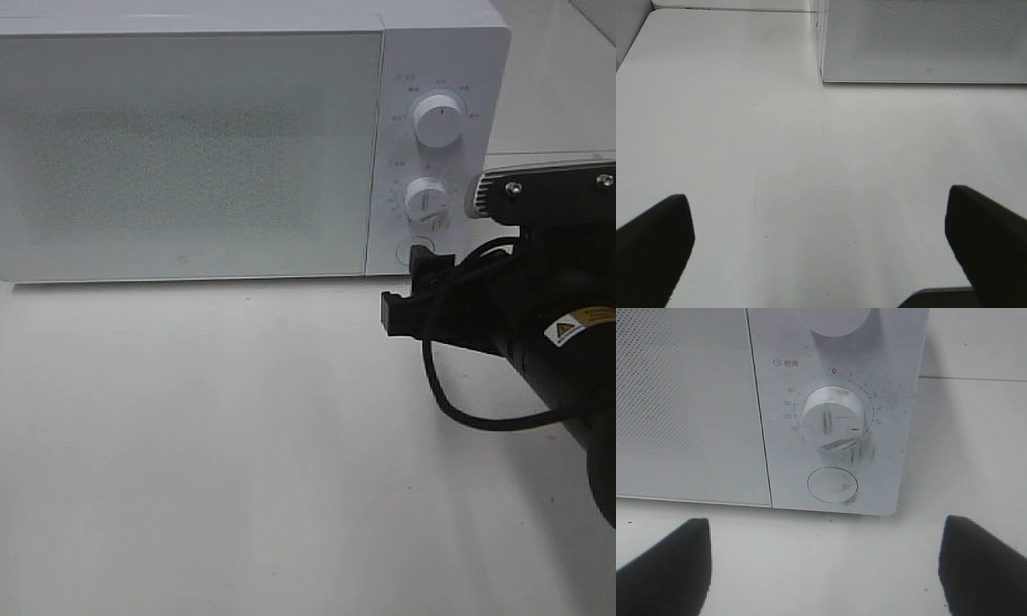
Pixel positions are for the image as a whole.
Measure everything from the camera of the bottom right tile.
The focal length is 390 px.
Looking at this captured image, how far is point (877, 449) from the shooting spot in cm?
25.2

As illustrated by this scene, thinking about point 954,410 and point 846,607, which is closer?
point 846,607

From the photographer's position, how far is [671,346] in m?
0.220

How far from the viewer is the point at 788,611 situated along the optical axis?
0.845ft

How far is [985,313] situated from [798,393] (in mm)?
558

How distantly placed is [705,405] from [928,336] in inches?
17.30

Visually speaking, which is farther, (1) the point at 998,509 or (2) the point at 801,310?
(1) the point at 998,509

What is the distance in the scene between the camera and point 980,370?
19.84 inches

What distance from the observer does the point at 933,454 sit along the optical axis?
0.377 metres

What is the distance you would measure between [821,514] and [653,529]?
0.427 ft

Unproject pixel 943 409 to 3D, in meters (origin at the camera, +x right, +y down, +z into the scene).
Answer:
(0.138, -0.060, 0.438)

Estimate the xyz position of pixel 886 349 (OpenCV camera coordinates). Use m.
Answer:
(0.035, -0.060, 0.206)

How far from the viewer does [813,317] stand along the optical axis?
7.16 inches

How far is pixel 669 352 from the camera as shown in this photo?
0.223 m

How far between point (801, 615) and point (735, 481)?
0.101 m

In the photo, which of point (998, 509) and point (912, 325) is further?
point (998, 509)

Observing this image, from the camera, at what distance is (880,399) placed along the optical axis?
22.7cm
